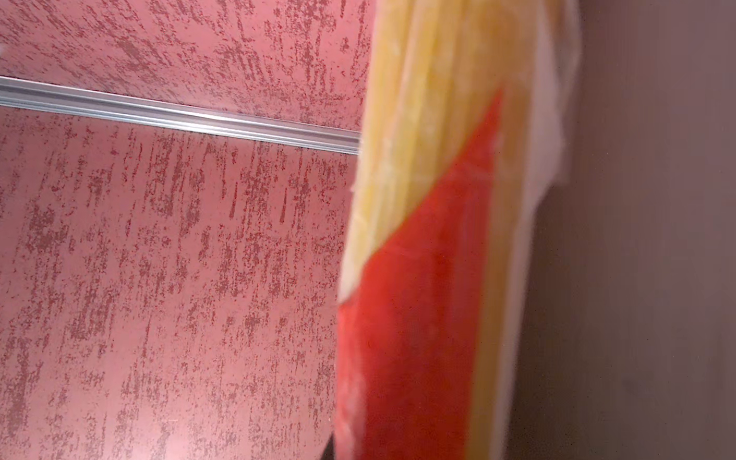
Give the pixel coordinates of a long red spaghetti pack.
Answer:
[419,311]

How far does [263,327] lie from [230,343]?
0.06m

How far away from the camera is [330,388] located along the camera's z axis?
66.1 centimetres

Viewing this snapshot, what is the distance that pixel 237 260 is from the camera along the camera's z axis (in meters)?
0.66

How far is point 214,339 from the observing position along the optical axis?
0.64m

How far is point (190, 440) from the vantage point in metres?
0.61

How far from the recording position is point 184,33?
429 mm

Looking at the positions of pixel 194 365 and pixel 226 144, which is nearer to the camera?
pixel 194 365

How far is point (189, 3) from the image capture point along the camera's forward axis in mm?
375

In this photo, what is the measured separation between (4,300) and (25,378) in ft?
0.38

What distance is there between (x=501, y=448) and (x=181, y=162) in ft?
2.30

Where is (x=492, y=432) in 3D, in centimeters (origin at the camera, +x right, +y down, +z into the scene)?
(2.5, 3.7, 7.0)

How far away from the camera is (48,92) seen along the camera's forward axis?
0.60 metres

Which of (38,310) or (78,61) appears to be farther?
(38,310)

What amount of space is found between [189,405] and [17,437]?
22.3cm

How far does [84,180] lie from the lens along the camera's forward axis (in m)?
0.62

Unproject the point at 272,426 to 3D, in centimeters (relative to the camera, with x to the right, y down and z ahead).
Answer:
(-15.9, 31.2, 63.7)
